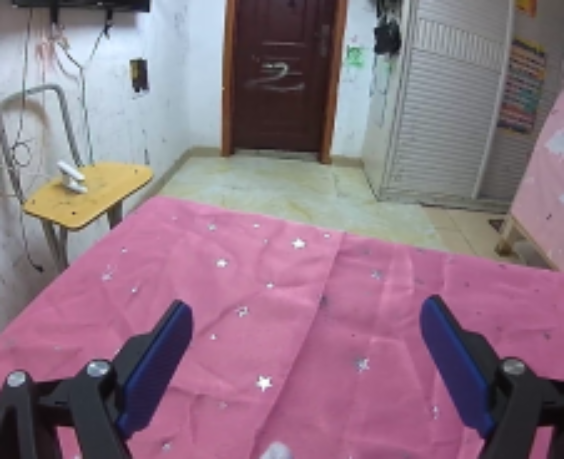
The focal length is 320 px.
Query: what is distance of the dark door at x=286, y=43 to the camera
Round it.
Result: Around 217cm
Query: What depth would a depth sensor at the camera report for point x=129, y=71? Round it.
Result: Around 138cm
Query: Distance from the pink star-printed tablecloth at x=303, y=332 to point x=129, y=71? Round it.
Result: Around 169cm
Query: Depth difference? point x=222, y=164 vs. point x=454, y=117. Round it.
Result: Around 76cm
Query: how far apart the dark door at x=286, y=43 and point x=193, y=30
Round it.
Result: Around 75cm
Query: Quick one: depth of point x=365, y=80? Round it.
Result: Around 220cm
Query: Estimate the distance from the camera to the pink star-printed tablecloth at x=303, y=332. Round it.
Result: Around 21cm
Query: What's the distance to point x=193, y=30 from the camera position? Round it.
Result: Around 206cm
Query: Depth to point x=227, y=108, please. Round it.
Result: Around 240cm
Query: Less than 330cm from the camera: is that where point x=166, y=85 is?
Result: Yep
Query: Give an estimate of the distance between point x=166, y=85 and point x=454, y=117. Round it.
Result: Around 192cm
